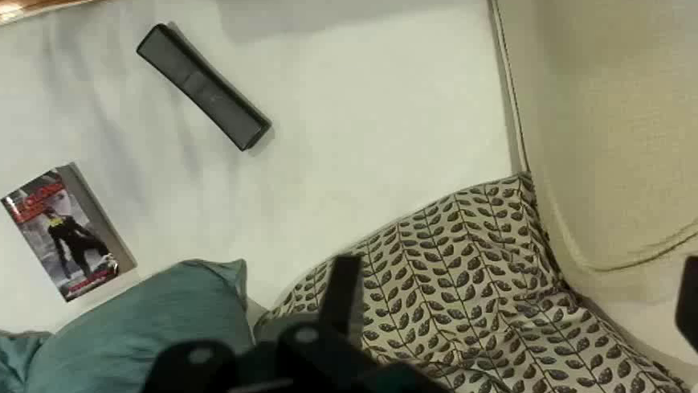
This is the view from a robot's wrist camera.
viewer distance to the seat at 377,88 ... 79.1 cm
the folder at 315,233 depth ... not found
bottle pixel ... no bottle in this image
